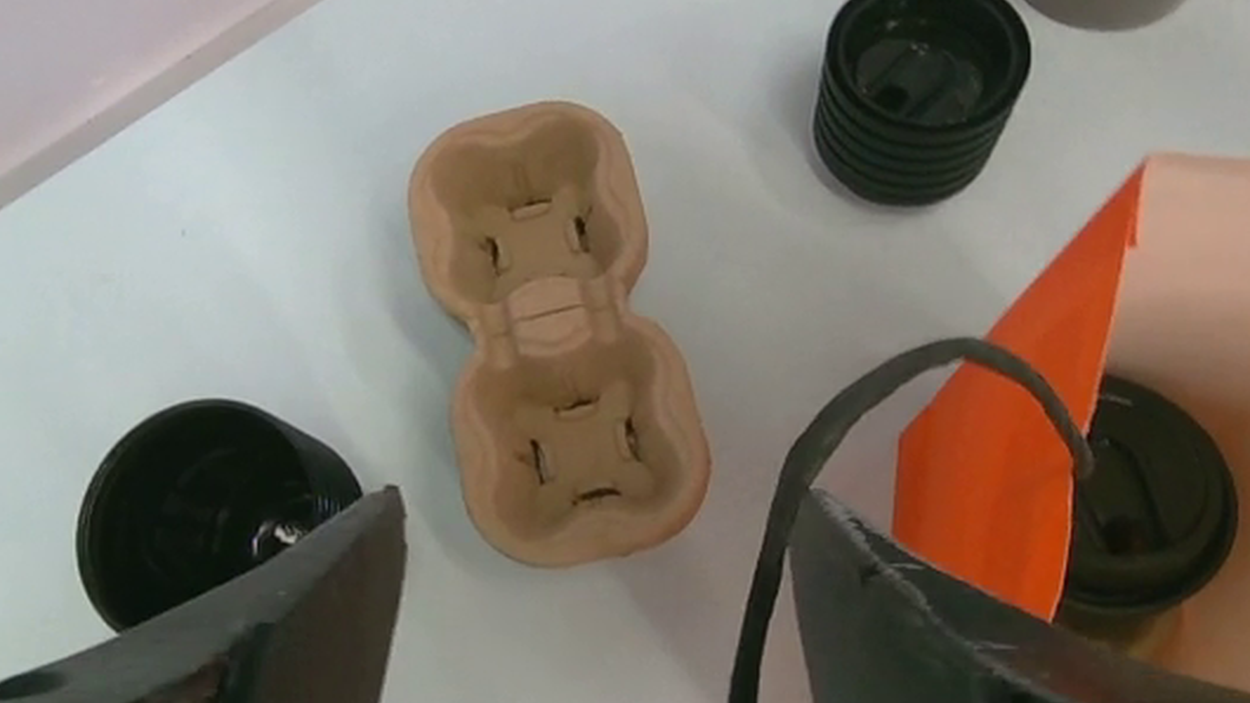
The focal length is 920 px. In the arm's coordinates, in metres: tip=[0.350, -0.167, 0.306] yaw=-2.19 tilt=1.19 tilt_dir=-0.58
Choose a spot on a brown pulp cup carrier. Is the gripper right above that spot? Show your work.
Brown pulp cup carrier: at (579, 425)
Where the gripper would land: (671, 628)
Offset right in the picture ~ -0.039 m
Offset up in the picture ~ 0.091 m
Picture right, in the arm's axes = (cos(yaw), sin(yaw)) = (cos(-2.19), sin(-2.19)) = (-0.580, -0.814)
Picture up, in the arm's axes = (-sin(yaw), cos(yaw)) = (0.814, -0.580)
Move = offset right * picture right + offset up * picture up = -0.039 * (-0.580, -0.814) + 0.091 * (0.814, -0.580) = (0.097, -0.021) m
New position = tip + move = (0.350, -0.167) + (0.097, -0.021) = (0.447, -0.188) m
Distance to move = sqrt(0.097**2 + (-0.021)**2) = 0.099 m
Lined up (within 0.02 m)? 0.099 >= 0.02, so no
